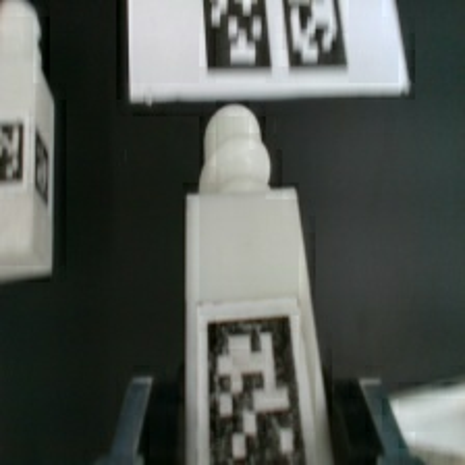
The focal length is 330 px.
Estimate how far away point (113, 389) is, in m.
0.185
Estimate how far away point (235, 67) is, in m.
0.230
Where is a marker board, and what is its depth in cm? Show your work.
Position in the image: (260, 46)
Endpoints: (130, 52), (402, 45)
Size in pixels = √((402 - 130)² + (52 - 45)²) = 272 px
Actual size ≈ 20.6 cm
Distance = focal length · actual size / size in pixels = 330 · 20.6 / 272 = 25.0 cm
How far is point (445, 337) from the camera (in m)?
0.228
